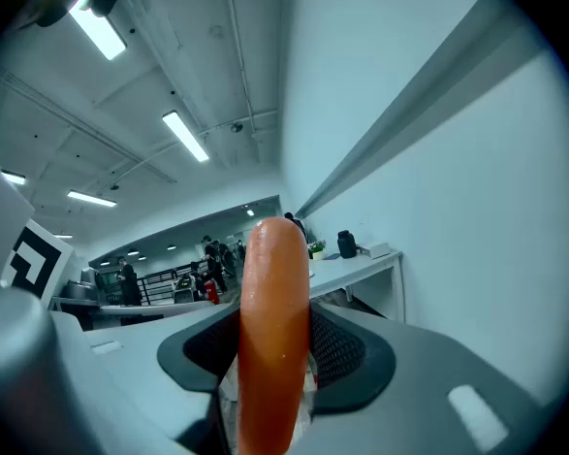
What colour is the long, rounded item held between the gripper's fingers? It is orange.
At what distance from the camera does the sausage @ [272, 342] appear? approx. 0.07 metres
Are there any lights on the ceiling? Yes, there are several bright lights on the ceiling.
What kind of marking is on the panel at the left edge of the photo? A blocky black-and-white pattern
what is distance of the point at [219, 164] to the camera approx. 3.25 metres
